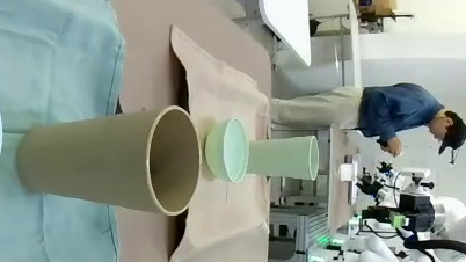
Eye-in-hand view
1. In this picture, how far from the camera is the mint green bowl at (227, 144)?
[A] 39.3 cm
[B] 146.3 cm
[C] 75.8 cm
C
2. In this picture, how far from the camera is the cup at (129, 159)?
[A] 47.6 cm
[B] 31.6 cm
B
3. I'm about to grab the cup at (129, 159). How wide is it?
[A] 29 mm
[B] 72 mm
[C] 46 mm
B
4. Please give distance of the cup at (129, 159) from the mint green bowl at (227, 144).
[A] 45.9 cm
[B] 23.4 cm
A
